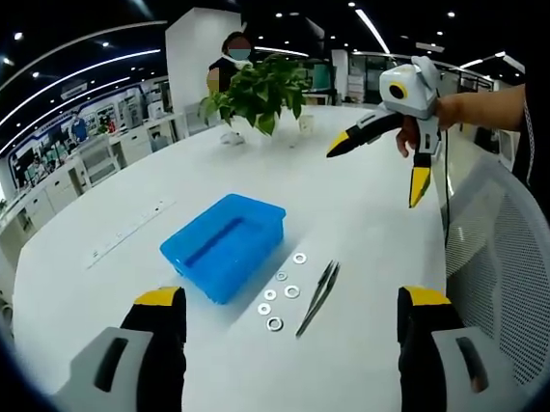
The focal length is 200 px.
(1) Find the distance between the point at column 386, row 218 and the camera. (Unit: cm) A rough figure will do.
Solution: 34
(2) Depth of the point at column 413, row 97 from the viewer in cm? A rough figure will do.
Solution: 18
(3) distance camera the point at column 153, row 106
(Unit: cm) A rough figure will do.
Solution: 265
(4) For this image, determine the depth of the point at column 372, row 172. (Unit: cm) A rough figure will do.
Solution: 49
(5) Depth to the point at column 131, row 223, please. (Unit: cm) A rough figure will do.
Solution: 40
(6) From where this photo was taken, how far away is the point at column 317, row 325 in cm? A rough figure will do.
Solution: 20
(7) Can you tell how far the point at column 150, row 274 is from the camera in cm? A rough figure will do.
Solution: 28
